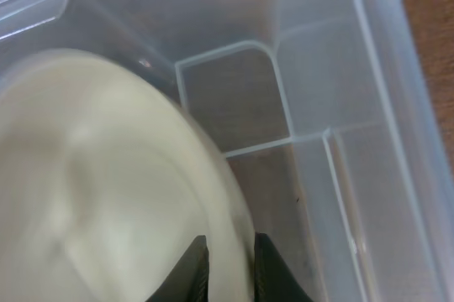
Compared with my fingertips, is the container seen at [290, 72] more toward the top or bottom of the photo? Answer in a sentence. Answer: The container seen at [290, 72] is nearer the top of the photo than the fingertips.
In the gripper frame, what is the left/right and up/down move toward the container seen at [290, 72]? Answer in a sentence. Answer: To aim the arm at the container, jog it 4.6 cm right and 4.2 cm up.
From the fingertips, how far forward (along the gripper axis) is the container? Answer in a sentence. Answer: Counting only the direction the gripper points, the container is ahead of the jaw tips by 12.4 cm.
